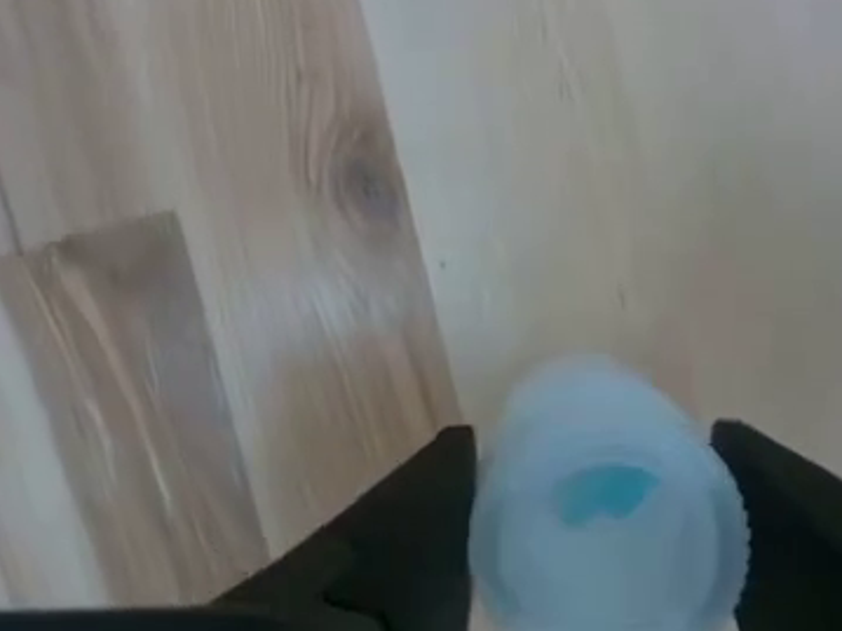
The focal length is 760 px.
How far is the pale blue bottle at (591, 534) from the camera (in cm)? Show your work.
Physical size ≈ 3.1 cm
Edge pixels: (501, 625), (697, 429)
Size in pixels = sqrt((697 - 501)^2 + (625 - 429)^2) = 277 px
Depth = focal length * physical size / size in pixels = 760 * 3.1 / 277 = 8.5 cm
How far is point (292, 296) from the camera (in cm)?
14.5
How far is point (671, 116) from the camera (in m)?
0.14
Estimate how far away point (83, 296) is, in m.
0.15
